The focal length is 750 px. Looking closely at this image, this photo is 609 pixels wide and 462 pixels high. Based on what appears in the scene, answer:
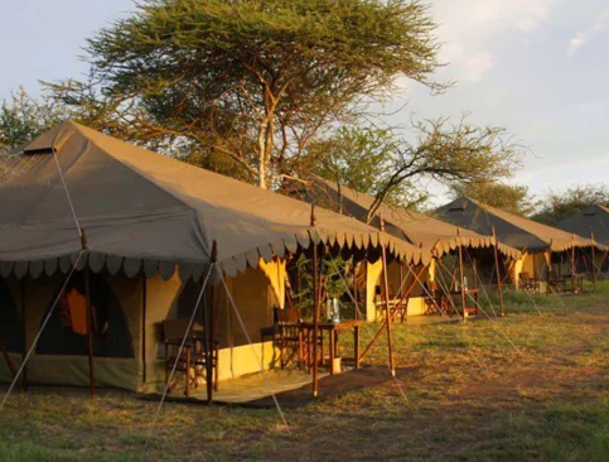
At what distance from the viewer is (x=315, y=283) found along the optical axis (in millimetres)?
8481

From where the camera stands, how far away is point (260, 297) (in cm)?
1082

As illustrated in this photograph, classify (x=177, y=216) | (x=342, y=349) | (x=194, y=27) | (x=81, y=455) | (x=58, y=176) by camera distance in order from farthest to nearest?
(x=194, y=27), (x=342, y=349), (x=58, y=176), (x=177, y=216), (x=81, y=455)

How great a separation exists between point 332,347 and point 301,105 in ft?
30.3

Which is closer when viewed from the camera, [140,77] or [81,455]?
[81,455]

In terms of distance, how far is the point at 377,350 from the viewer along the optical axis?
1266 centimetres

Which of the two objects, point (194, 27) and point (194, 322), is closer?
point (194, 322)

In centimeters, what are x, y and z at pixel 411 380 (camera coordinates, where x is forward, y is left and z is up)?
(920, -133, -185)

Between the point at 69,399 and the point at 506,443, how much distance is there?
476cm

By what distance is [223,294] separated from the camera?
10.1 metres

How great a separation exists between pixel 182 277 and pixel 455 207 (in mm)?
23412

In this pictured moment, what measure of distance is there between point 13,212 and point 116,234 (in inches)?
80.6

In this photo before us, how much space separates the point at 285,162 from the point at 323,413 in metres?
11.4

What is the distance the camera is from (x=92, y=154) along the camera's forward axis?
10486 millimetres

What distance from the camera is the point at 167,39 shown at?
15.3 metres

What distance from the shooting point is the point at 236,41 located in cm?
1518

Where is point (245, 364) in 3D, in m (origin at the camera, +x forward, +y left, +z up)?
(10.18, 0.81, -1.81)

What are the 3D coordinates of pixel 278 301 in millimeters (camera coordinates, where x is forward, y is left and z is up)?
(11293, 399, -1057)

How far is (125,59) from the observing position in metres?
16.0

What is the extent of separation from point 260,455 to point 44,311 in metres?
4.50

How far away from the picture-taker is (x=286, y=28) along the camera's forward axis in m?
14.7

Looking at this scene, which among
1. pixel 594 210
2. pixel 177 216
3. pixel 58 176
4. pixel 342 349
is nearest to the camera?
pixel 177 216
